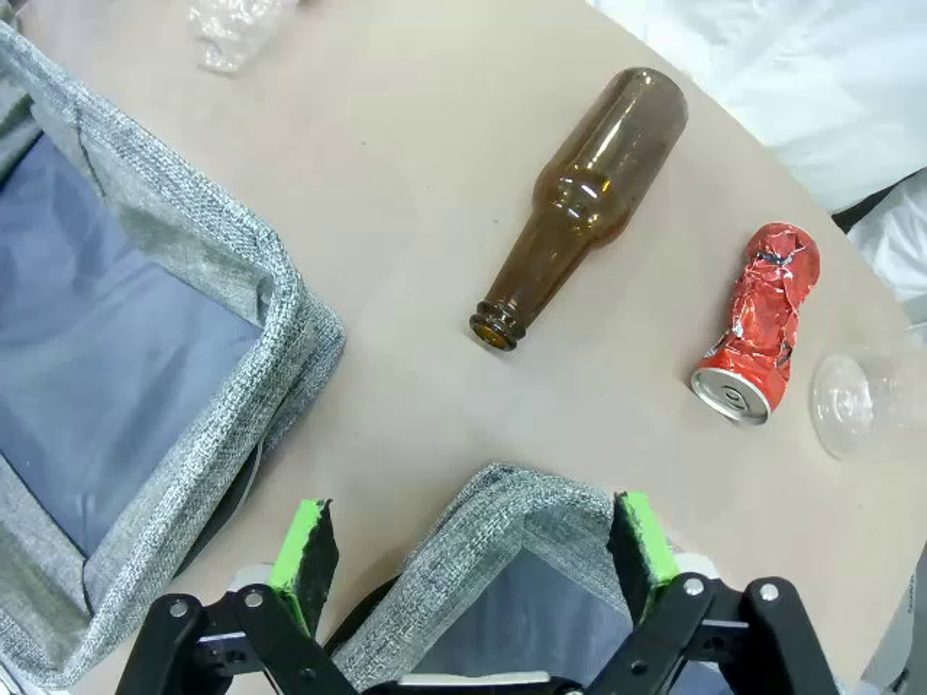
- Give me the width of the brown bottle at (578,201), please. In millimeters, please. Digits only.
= 51
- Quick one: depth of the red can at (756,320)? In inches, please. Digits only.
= 10.8
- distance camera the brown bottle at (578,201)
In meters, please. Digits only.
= 0.253
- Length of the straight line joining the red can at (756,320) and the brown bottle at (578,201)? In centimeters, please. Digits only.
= 12.8
